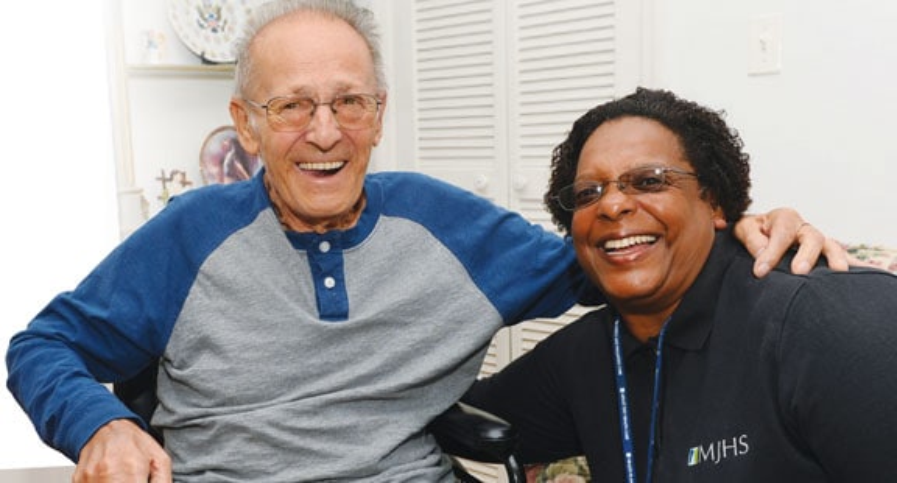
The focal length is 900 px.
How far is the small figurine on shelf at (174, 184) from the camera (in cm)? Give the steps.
Edges: (158, 199), (189, 179)
Real size: about 14.7 cm
Size in the image = sqrt((189 - 158)^2 + (199 - 179)^2) = 37 px
Depth = focal length * real size / size in the image = 900 * 14.7 / 37 = 357.6 cm
